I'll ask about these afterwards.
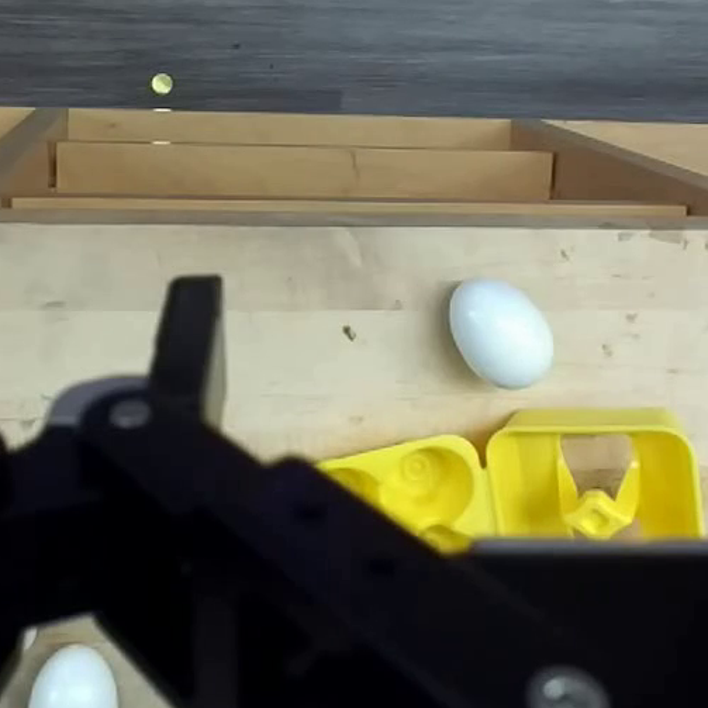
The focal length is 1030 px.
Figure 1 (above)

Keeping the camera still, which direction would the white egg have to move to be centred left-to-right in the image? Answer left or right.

Left.

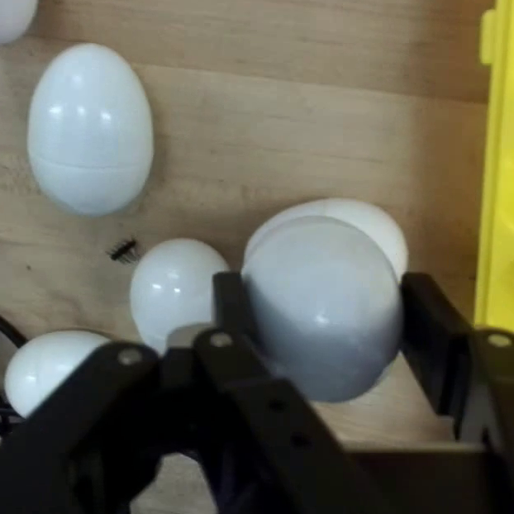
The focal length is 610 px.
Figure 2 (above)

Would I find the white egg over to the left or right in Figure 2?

Left.

